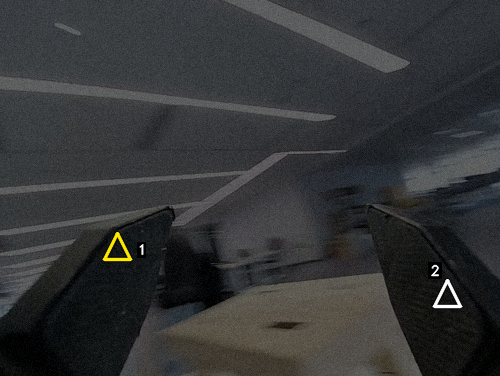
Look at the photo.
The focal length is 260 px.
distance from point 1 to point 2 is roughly 0.080 meters
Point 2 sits 0.058 meters from the camera.
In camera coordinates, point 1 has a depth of 0.067 meters.
